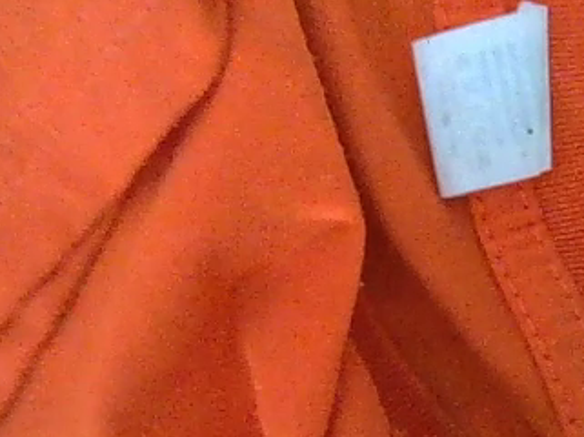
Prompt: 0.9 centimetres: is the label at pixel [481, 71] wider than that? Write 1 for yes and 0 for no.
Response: 1

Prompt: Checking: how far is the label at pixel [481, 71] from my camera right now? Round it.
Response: Looks like 11 centimetres.

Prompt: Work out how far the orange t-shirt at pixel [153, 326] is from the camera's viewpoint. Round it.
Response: I'd say 11 centimetres.

